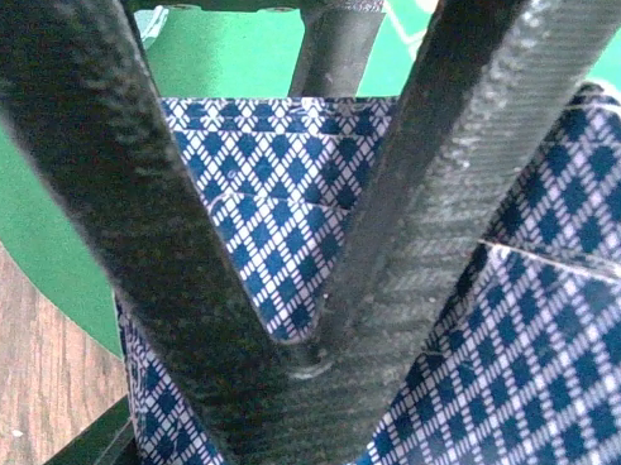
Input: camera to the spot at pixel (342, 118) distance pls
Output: About 6.2 cm from the camera.
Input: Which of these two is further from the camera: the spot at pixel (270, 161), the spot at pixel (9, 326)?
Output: The more distant is the spot at pixel (9, 326).
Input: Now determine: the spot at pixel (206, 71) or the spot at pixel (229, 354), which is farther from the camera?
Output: The spot at pixel (206, 71).
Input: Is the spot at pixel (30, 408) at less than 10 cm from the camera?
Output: No.
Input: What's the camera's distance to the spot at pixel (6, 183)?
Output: 23.4 cm or so.
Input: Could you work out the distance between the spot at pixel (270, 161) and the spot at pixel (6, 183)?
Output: They're about 22.2 cm apart.
